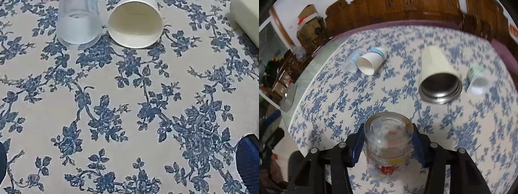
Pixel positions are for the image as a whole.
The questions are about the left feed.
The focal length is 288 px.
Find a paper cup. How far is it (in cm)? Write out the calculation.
Pixel: (135, 21)
Edges: (115, 5), (162, 31)
Apparent size = sqrt((162 - 115)^2 + (31 - 5)^2) = 54 px
Physical size: about 6.9 cm
Distance from the camera = focal length * physical size / apparent size = 288 * 6.9 / 54 = 36.8 cm
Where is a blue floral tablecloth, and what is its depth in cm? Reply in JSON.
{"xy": [123, 124], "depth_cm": 29.6}
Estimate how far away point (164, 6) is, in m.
0.460
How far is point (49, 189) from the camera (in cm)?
23.9
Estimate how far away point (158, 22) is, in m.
0.358
